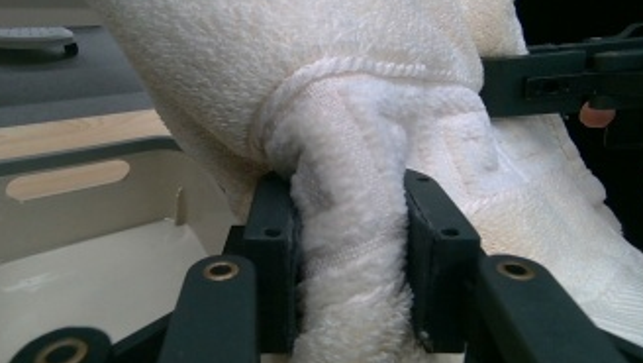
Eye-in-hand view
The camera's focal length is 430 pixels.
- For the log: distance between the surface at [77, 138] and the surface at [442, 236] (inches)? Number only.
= 18.5
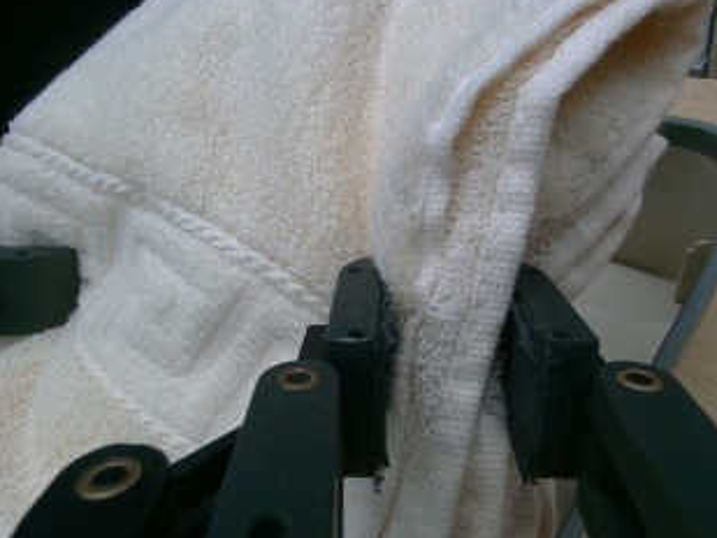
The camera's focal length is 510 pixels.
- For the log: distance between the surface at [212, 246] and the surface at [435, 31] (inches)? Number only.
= 2.2
